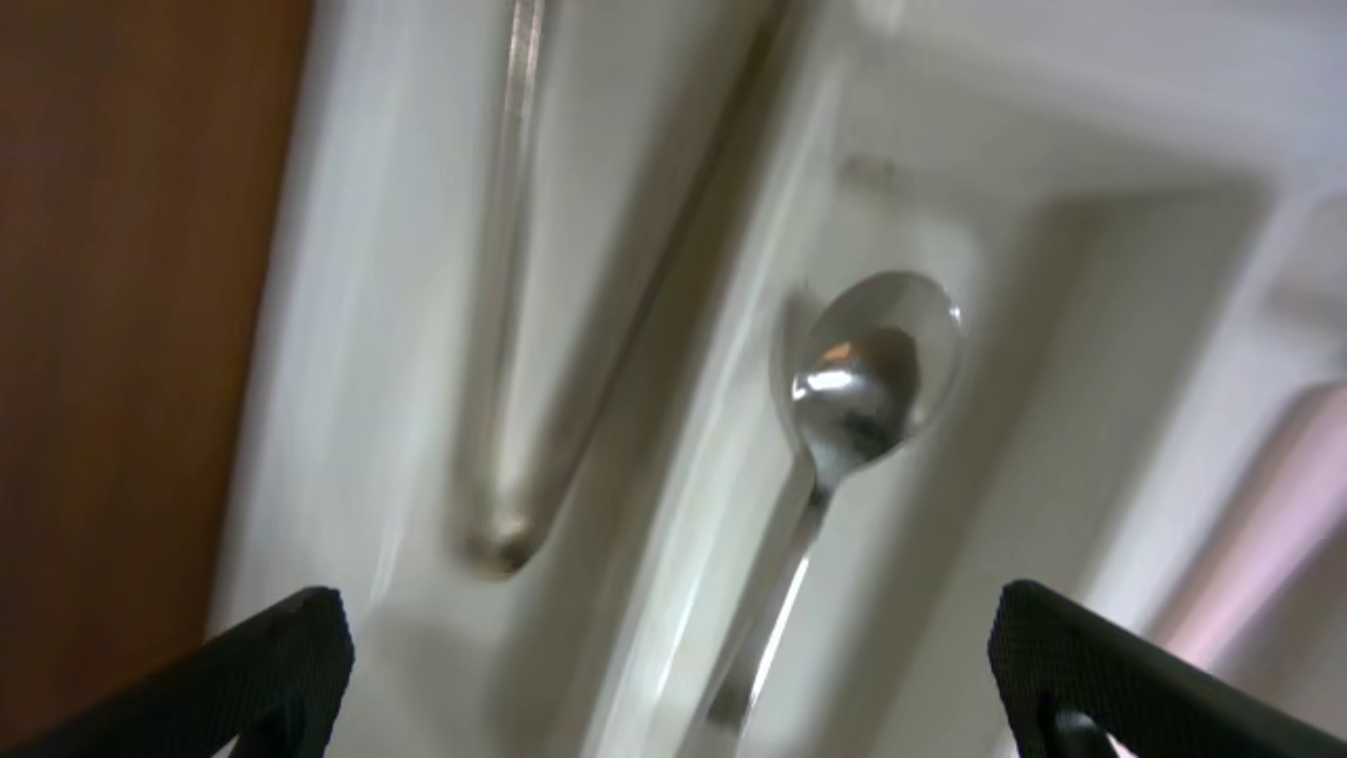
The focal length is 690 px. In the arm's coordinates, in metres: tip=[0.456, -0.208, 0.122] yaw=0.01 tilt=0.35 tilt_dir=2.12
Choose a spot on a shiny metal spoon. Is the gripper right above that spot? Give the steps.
Shiny metal spoon: pixel (876, 369)
Going straight down, the gripper lands at: (744, 428)
Offset right in the image ~ 0.039 m
Offset up in the image ~ 0.020 m
Image right, in the arm's axes = (cos(yaw), sin(yaw)) = (cos(0.01), sin(0.01)) = (1.000, 0.010)
Image up, in the arm's axes = (-sin(yaw), cos(yaw)) = (-0.010, 1.000)
Move = offset right * image right + offset up * image up = 0.039 * (1.000, 0.010) + 0.020 * (-0.010, 1.000) = (0.039, 0.020) m
Target = tip + move = (0.456, -0.208) + (0.039, 0.020) = (0.495, -0.188) m
Length of the move = sqrt(0.039**2 + 0.020**2) = 0.044 m
Lined up (within 0.02 m)? 0.044 >= 0.02, so no
